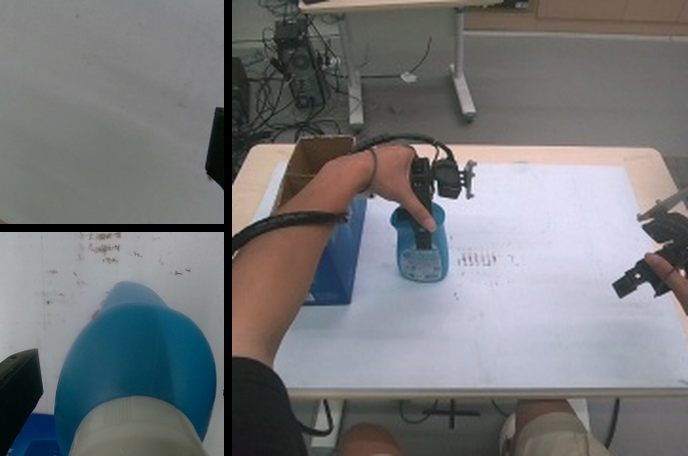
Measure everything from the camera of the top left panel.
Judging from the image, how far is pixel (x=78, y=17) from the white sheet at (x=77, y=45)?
approx. 2.0 cm
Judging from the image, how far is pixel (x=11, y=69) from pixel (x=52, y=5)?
approx. 5.6 cm
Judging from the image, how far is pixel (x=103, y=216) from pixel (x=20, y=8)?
approx. 16.8 cm
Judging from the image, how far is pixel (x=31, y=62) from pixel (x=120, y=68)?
approx. 6.5 cm
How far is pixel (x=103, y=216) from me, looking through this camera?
approx. 22.2 cm
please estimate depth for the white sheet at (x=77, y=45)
approx. 20.5 cm
